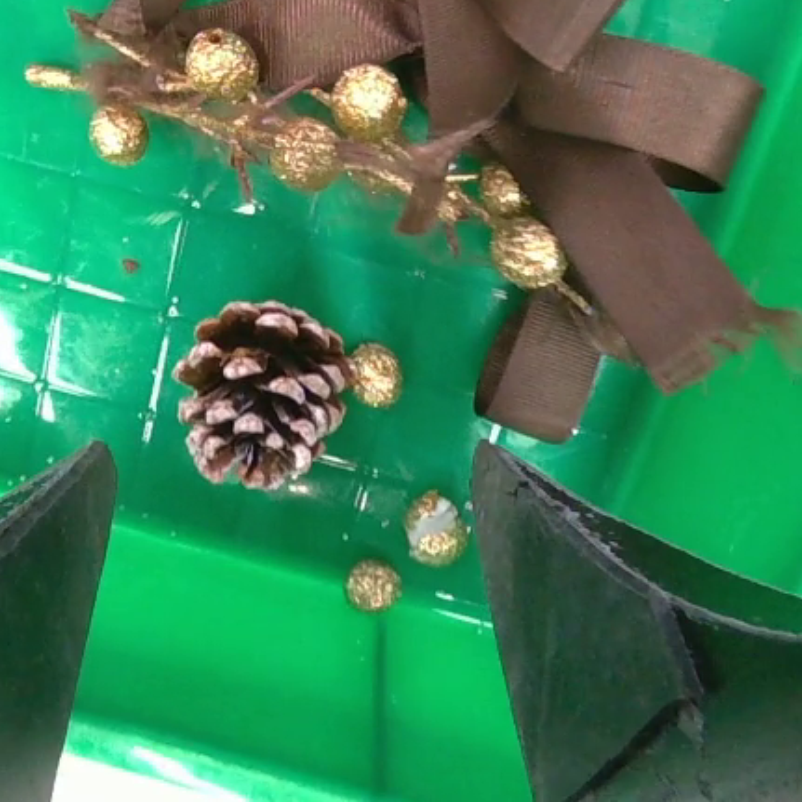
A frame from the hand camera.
> Is the ribbon at [505, 0] on the gripper's line, within 1.8 inches? True or false?
false
> What's the approach distance from the fingertips to the gold glitter ball at [220, 58]? Answer in inches. No need to be exact. Don't use digits.
two inches
> fingertips to the pine cone under 2 inches? True or false?
true
> Depth of the ribbon at [505, 0] from the viewer? Answer in inches. No need to be exact. Don't use digits.
five inches
> If you want to line up with the gold glitter ball at [220, 58], is it a left or a right move?
left
